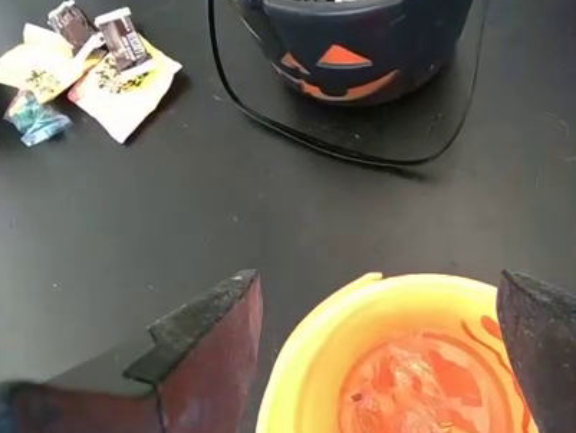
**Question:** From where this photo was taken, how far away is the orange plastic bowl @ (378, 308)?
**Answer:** 21.6 cm

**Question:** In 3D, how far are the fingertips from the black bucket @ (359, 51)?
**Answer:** 17.9 cm

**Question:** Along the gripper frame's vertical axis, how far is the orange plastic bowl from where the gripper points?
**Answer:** down 6.1 cm

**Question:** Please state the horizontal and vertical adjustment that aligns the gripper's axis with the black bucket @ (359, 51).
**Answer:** right 0.1 cm; up 5.0 cm

